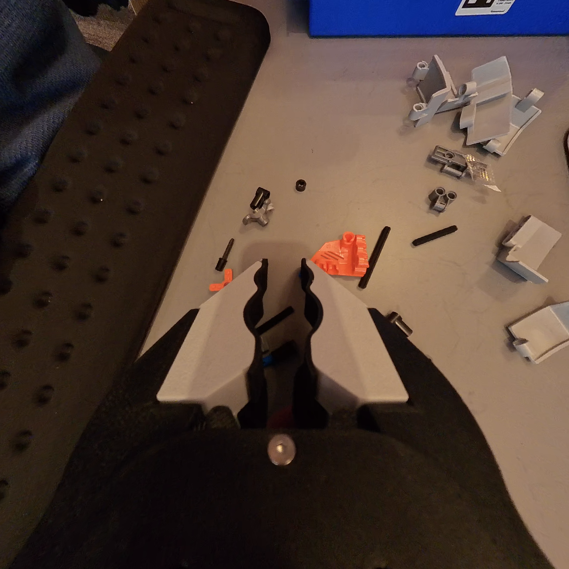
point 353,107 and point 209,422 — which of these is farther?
point 353,107

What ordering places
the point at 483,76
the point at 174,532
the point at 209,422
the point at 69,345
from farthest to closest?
the point at 483,76
the point at 69,345
the point at 209,422
the point at 174,532

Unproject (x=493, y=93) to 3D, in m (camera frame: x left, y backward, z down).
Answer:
(-0.152, -0.174, -0.139)

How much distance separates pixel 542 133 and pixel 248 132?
0.226 m

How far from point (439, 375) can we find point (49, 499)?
182mm

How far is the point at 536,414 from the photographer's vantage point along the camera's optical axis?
0.451 feet

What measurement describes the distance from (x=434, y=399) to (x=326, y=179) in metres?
0.155

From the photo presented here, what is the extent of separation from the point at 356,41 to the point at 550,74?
161mm

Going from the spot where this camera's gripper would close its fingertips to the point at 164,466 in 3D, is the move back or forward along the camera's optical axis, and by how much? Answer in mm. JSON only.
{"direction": "back", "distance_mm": 106}

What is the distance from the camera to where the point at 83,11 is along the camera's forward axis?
0.726ft

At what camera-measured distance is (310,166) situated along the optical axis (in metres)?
0.176

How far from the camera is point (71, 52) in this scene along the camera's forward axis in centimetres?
17.2

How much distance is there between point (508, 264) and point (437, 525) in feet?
0.544

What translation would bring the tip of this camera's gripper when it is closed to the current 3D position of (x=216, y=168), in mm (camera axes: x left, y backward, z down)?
(51, -23, -70)

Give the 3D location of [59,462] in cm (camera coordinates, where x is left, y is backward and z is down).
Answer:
(11.1, -11.7, 8.7)

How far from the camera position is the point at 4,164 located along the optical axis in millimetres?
145

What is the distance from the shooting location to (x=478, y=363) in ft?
0.473

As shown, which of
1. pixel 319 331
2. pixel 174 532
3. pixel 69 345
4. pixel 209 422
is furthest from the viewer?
pixel 69 345

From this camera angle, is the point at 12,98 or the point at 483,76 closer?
the point at 12,98

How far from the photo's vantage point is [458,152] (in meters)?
0.171

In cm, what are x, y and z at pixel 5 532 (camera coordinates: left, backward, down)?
(12.6, -10.7, 11.1)

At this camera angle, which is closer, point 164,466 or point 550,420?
point 164,466

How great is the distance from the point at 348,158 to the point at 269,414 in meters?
0.183

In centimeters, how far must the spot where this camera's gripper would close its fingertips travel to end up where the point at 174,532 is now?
12.8

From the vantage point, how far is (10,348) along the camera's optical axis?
125 millimetres

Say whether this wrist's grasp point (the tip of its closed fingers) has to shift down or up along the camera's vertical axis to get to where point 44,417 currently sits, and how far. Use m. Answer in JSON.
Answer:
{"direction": "down", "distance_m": 0.080}

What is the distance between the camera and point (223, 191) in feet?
0.563
